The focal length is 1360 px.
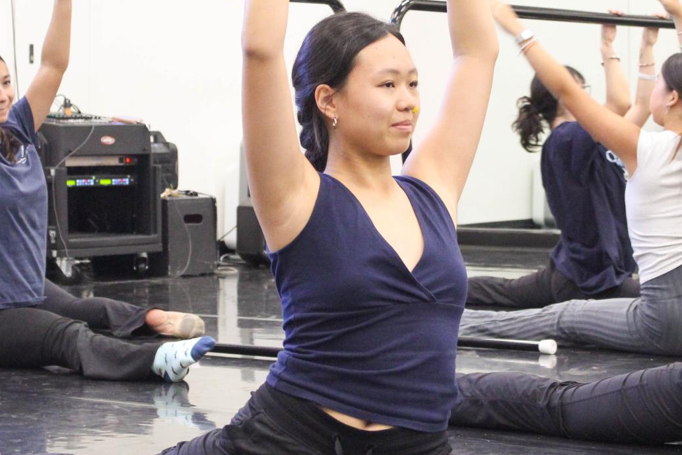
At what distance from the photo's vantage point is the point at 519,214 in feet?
28.6

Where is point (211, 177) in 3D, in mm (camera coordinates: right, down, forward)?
(-737, -283, 7764)

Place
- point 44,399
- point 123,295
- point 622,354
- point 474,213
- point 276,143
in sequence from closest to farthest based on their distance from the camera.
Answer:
1. point 276,143
2. point 44,399
3. point 622,354
4. point 123,295
5. point 474,213

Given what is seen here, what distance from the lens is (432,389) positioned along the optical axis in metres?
1.91

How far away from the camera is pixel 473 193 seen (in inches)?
336

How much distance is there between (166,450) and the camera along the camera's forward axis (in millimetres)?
2073

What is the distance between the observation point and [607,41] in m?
4.93

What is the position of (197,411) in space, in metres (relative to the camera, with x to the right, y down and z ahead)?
(-0.34, 0.44, 3.27)

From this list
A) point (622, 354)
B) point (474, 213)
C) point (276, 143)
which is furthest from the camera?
point (474, 213)

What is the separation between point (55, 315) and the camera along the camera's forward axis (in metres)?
3.91

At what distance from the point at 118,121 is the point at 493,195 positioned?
2757mm

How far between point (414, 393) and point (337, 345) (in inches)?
5.1

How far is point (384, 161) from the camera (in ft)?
6.48

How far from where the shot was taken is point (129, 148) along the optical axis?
6.78m

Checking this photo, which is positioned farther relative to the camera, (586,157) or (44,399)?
(586,157)

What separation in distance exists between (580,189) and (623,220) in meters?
0.29

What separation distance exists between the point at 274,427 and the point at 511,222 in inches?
273

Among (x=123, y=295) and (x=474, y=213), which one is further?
(x=474, y=213)

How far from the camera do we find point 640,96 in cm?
451

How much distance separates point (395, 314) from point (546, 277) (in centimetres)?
322

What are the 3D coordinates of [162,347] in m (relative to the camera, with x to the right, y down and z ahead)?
(-0.47, 0.32, 3.63)

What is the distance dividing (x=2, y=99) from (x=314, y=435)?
7.35 feet

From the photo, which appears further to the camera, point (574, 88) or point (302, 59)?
point (574, 88)
